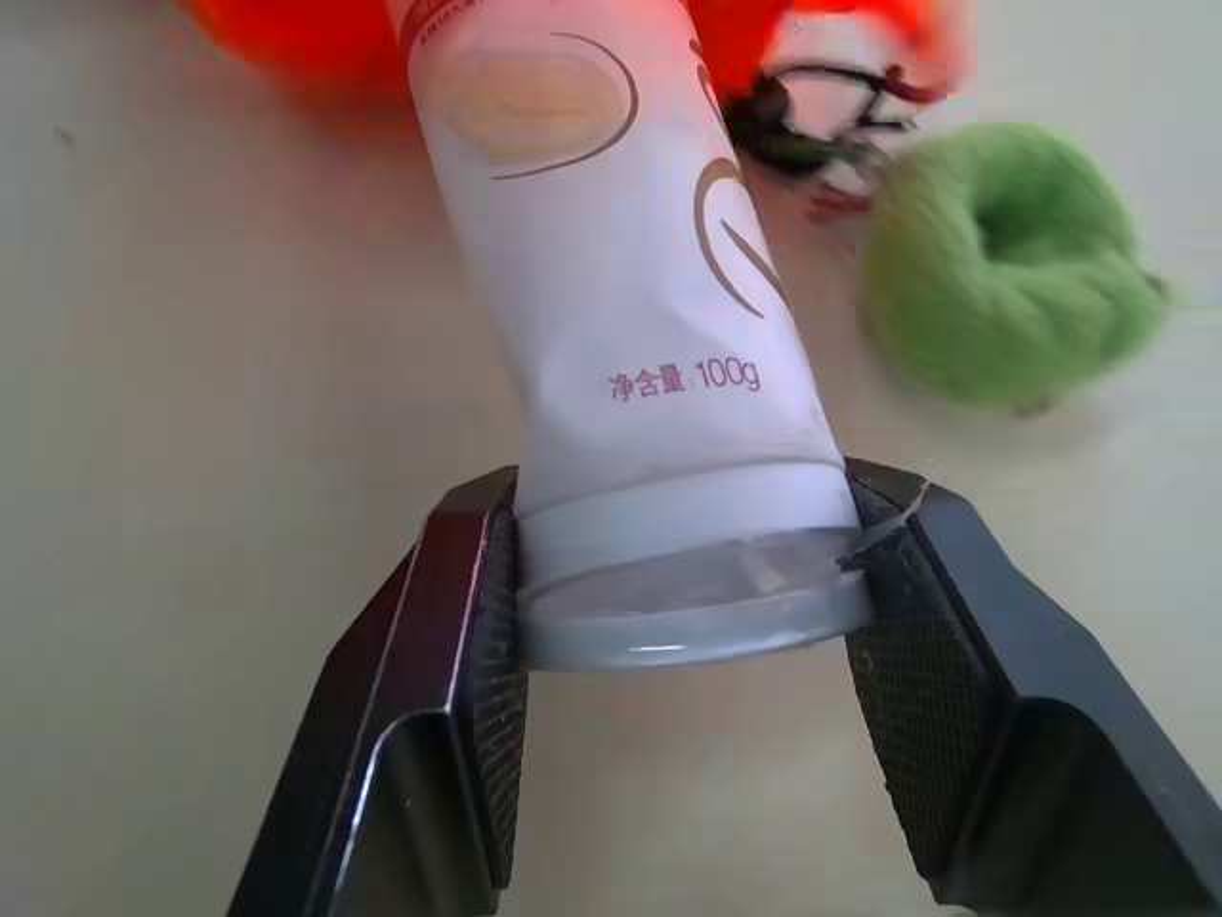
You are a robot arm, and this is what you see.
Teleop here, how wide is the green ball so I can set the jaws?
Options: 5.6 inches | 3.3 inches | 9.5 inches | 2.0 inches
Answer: 2.0 inches
